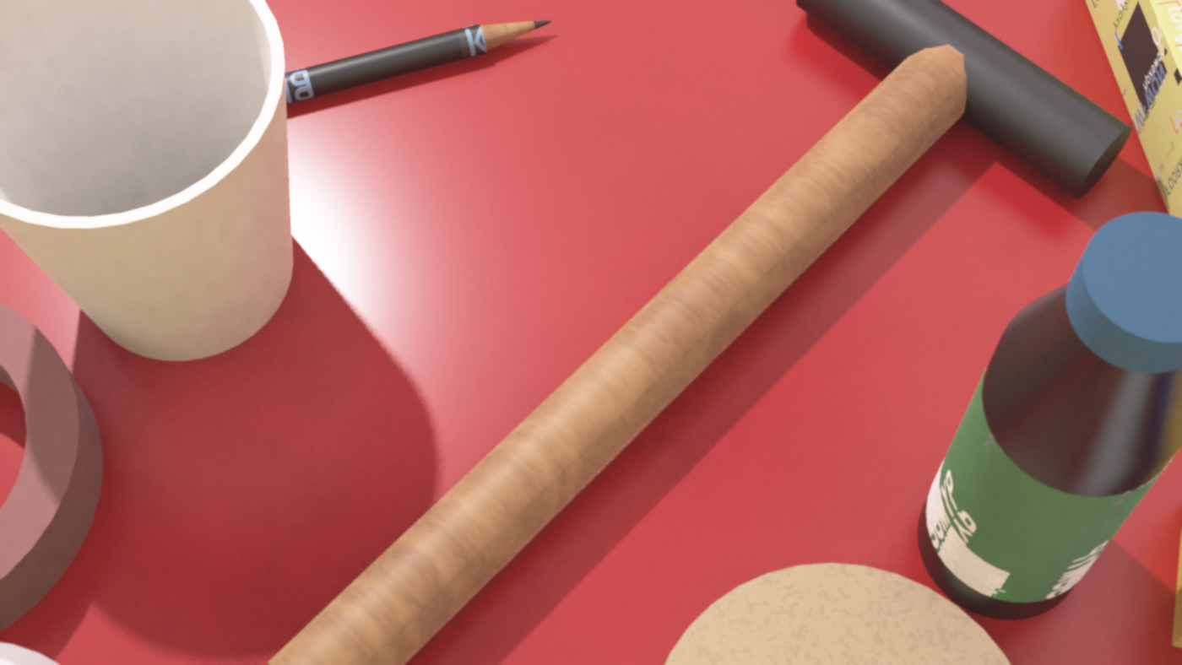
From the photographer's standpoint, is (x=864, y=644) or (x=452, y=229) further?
(x=452, y=229)

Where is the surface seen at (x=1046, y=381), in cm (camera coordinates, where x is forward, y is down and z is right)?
(34.3, 1.0, 9.6)

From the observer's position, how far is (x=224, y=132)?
0.477 metres

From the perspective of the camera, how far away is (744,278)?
459 millimetres

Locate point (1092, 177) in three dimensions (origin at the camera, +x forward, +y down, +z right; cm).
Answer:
(49.0, -4.7, 15.1)

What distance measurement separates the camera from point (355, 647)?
0.408 m

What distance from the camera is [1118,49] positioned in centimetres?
51.6

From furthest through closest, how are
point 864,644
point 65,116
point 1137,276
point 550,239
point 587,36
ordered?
point 587,36, point 550,239, point 65,116, point 864,644, point 1137,276

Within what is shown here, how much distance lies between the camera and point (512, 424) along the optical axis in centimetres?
46.4

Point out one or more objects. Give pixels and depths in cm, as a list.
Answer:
- pen (401, 59): 51.6 cm

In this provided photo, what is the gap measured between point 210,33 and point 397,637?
0.172m

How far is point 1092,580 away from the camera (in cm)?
44.1

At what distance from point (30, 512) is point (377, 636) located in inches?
3.91

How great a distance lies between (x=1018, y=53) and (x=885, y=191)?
5.8 centimetres

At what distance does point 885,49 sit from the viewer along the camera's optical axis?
50.8 cm

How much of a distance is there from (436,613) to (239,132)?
15.5cm

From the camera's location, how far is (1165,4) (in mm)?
487

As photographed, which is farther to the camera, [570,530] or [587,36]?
[587,36]
